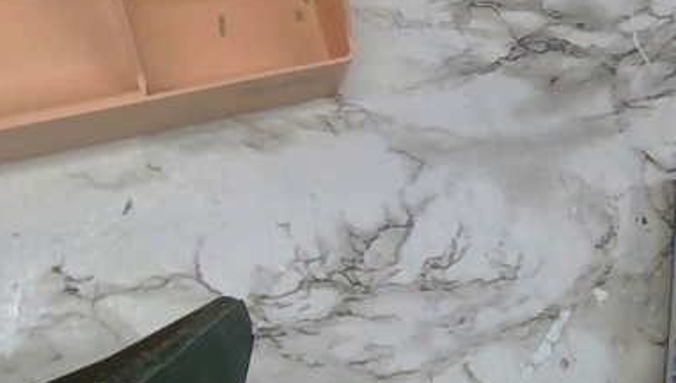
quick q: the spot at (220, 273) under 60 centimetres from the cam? yes
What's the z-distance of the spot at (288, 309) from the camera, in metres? Looks like 0.341 metres.
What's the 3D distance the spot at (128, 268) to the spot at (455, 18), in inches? It's about 7.5 inches.
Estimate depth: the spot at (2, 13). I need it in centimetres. 32.7 centimetres or so.
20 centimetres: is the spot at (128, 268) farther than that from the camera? yes
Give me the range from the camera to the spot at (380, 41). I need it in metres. I'd say 0.372 metres.
